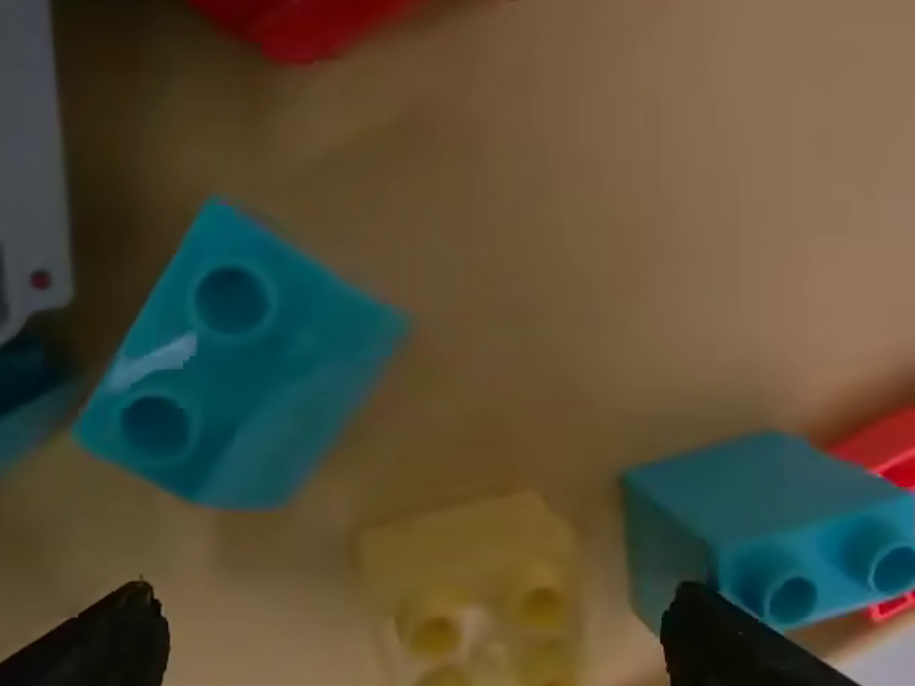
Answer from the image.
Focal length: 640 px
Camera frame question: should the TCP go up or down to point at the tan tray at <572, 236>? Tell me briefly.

In the picture, up.

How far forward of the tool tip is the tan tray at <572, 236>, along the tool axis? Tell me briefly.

35mm forward.

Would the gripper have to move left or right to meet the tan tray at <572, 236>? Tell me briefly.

My answer: right.

